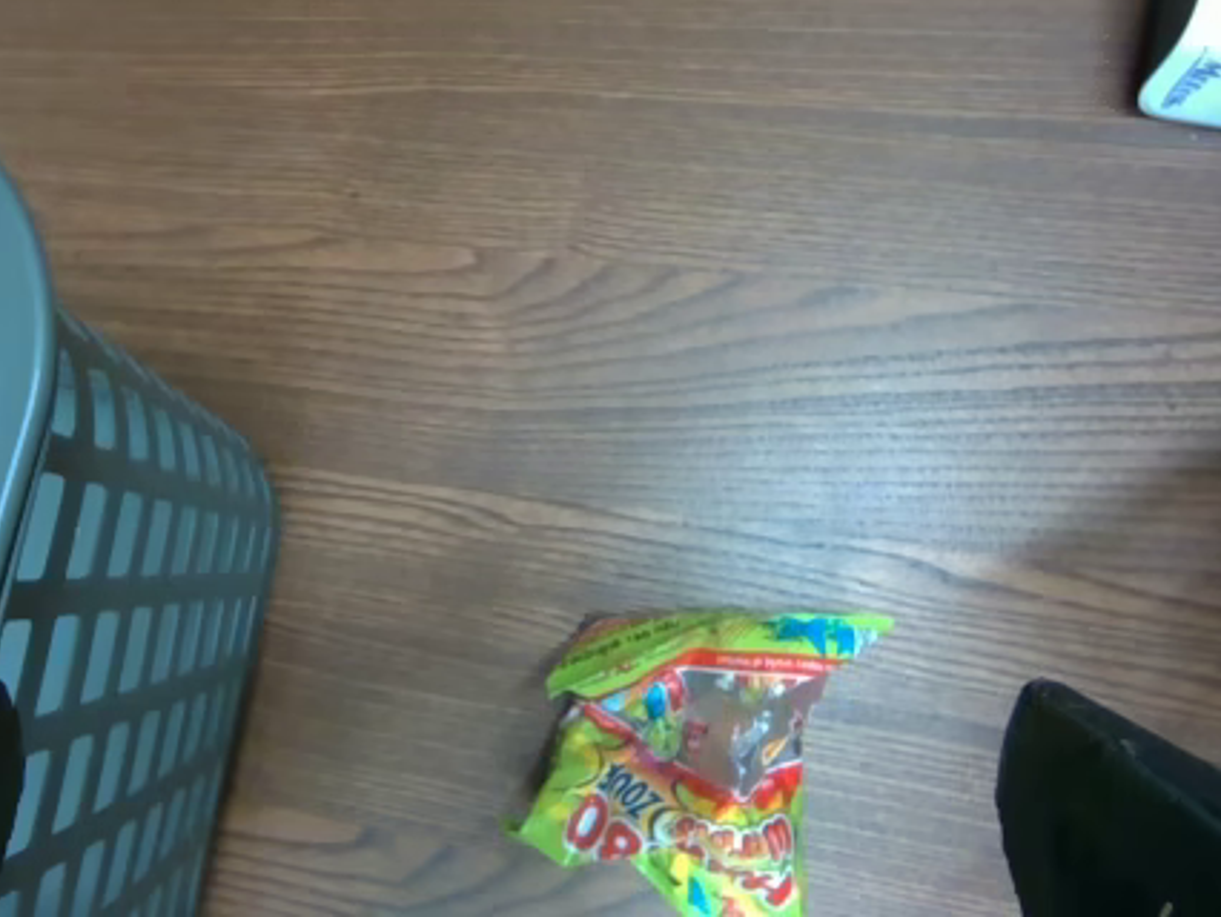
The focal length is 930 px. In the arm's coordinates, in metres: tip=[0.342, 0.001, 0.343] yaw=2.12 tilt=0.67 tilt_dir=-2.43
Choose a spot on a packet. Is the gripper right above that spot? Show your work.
Packet: pixel (674, 783)
Going straight down, the gripper lands at: (586, 630)
Offset right in the image ≈ 0.037 m
Offset up in the image ≈ -0.061 m
Image right, in the arm's axes = (cos(yaw), sin(yaw)) = (cos(2.12), sin(2.12)) = (-0.522, 0.853)
Image up, in the arm's axes = (-sin(yaw), cos(yaw)) = (-0.853, -0.522)
Move = offset right × image right + offset up × image up = 0.037 × (-0.522, 0.853) + (-0.061) × (-0.853, -0.522) = (0.033, 0.063) m
Target = tip + move = (0.342, 0.001) + (0.033, 0.063) = (0.375, 0.064) m
Distance to move = √(0.033² + 0.063²) = 0.071 m
Lined up (within 0.02 m)? 0.071 ≥ 0.02, so no
